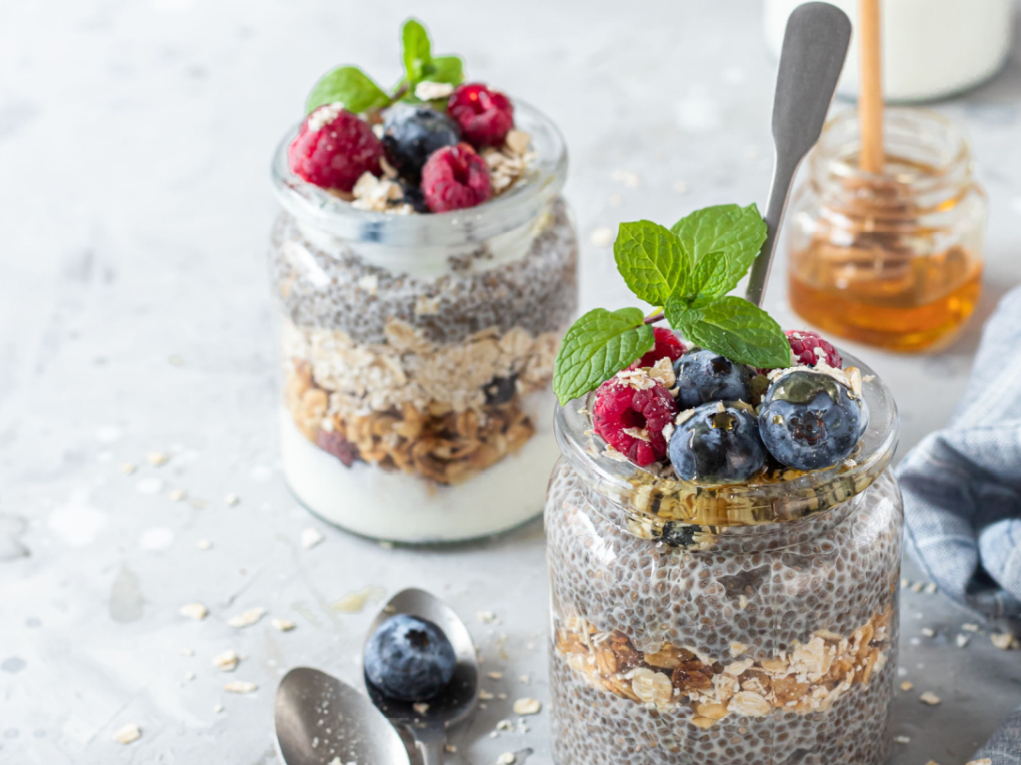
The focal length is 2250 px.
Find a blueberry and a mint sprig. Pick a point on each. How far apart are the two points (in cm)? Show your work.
Blueberry: pixel (811, 420), depth ≈ 42.0 cm
Mint sprig: pixel (678, 298), depth ≈ 44.8 cm
Difference across the image ≈ 3.4 cm
Depth difference = 44.8 - 42.0 = 2.8 cm
Distance = sqrt(difference across the image^2 + depth difference^2) = sqrt(3.4^2 + 2.8^2) = 4.4 cm
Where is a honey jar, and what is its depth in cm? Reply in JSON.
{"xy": [889, 233], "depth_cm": 61.1}
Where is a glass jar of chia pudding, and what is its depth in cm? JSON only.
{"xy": [723, 637], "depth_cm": 44.0}
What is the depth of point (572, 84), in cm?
75.5
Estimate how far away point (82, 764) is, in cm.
50.1
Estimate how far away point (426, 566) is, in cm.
55.9
